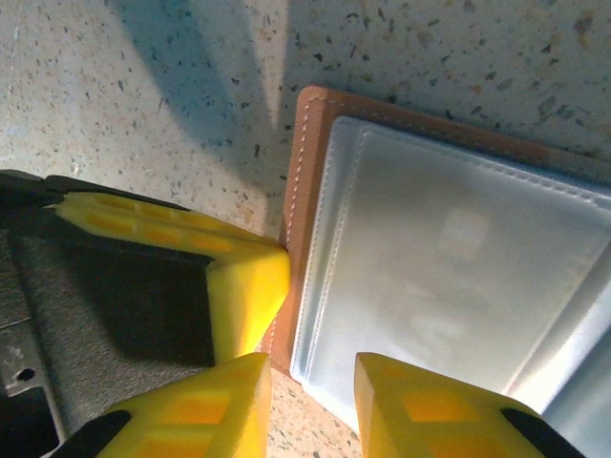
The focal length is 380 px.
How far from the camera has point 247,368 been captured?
0.08m

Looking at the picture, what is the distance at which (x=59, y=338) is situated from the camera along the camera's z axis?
0.239ft

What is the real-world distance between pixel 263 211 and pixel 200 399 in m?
0.07

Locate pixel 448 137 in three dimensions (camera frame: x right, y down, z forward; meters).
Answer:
(0.032, -0.022, 0.084)

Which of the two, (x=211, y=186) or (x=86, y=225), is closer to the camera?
(x=86, y=225)

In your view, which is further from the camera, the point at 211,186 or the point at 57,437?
the point at 211,186

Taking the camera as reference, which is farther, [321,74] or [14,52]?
[14,52]

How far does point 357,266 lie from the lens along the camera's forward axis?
0.326ft

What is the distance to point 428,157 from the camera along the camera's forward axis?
7.9cm

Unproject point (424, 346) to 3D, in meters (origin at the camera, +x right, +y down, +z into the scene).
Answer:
(0.030, 0.029, 0.095)

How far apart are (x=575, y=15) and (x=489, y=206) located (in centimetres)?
3.7

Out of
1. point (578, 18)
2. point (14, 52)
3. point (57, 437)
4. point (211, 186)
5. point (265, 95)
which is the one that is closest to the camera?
point (578, 18)

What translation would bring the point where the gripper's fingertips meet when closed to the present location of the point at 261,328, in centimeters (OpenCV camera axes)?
(-1.4, -0.8, 1.1)

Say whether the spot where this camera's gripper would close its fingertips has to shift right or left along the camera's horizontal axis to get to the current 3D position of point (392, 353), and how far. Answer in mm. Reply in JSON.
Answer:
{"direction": "right", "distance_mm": 22}

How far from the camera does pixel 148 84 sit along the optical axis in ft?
0.46

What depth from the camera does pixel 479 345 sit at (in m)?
0.09

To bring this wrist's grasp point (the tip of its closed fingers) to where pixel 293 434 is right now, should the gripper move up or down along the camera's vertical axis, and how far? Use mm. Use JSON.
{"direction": "down", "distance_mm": 56}

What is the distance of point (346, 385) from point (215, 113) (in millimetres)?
99

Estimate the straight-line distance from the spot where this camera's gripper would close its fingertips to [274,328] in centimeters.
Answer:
4.7

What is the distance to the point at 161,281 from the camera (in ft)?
0.25

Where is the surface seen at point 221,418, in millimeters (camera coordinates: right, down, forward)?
(-14, 31, 62)

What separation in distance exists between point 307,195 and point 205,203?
55mm

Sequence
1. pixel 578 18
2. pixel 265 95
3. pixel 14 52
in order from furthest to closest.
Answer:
pixel 14 52 > pixel 265 95 > pixel 578 18

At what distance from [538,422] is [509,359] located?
26 mm

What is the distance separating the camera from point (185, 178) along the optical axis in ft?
0.48

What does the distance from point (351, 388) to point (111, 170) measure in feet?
0.48

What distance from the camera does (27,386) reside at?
0.08m
